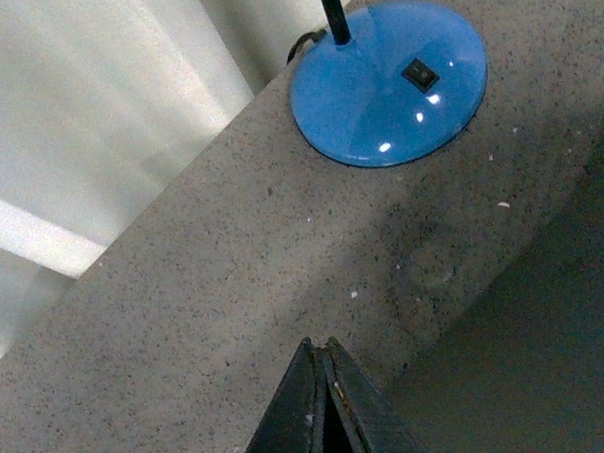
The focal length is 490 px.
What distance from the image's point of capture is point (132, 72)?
322 millimetres

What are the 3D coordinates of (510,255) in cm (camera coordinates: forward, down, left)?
(29.1, 1.7, -12.0)

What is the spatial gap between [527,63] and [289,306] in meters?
0.226

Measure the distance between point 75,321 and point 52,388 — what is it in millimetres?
53

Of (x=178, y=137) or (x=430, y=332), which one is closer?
(x=430, y=332)

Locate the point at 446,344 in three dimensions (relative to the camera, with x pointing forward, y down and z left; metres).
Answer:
(0.281, 0.068, -0.082)

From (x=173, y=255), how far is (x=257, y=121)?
0.125 m

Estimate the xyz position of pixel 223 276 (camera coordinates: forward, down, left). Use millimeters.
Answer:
(345, 36, 56)

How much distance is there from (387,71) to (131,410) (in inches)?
11.46

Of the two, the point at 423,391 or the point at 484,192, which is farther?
the point at 484,192

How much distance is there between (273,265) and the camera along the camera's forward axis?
0.337m

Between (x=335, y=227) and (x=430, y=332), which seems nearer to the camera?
(x=430, y=332)

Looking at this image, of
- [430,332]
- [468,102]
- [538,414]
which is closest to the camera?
[538,414]

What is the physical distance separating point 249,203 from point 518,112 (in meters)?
0.191

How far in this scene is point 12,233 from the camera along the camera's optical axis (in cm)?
31.6

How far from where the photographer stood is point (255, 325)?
32.2 centimetres

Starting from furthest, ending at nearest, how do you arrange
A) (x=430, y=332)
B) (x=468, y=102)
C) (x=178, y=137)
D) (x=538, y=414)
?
(x=178, y=137) > (x=468, y=102) > (x=430, y=332) > (x=538, y=414)

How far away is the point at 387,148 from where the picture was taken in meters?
0.332

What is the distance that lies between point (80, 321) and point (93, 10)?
0.733 ft

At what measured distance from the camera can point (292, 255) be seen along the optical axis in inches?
13.19

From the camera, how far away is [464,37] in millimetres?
343

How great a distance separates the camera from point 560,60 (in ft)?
1.095

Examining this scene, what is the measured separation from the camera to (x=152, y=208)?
0.390 m
